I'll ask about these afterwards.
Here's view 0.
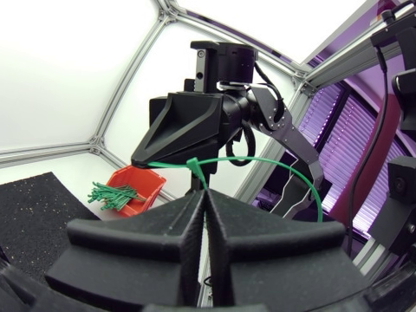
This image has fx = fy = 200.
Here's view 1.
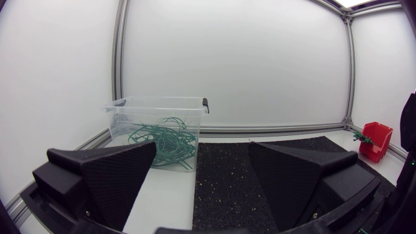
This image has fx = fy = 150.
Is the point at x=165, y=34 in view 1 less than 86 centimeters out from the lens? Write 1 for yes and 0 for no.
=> 1
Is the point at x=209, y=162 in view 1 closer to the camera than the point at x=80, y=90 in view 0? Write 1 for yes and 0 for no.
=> 1
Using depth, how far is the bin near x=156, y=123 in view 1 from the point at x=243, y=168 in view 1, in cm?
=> Roughly 25.1 centimeters
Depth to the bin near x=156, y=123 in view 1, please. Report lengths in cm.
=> Roughly 32.0 centimeters
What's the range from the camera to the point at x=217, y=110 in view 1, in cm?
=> Roughly 62.7 centimeters
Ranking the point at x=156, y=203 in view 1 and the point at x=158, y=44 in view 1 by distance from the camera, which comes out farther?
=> The point at x=158, y=44 in view 1
